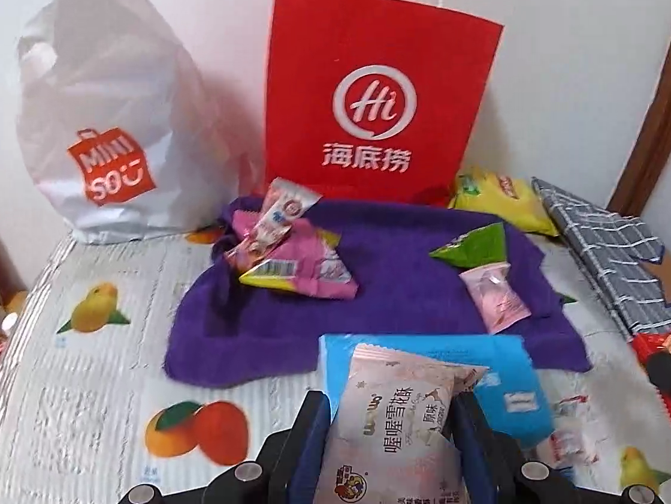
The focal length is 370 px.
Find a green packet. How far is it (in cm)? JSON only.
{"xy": [481, 246], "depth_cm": 37.4}
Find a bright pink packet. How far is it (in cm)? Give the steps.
Location: (501, 309)
Edge pixels: (482, 266), (512, 324)
Span in pixels = sqrt((512 - 482)^2 + (324 - 266)^2) = 65 px
Actual span ≈ 6.4 cm
Depth = focal length * actual span / span in pixels = 370 * 6.4 / 65 = 36.4 cm
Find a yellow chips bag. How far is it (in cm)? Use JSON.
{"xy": [487, 192], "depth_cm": 47.4}
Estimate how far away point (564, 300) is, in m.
0.41
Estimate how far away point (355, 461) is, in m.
0.11
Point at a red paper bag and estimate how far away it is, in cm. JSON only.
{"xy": [374, 84], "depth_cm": 32.0}
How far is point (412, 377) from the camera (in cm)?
12.2
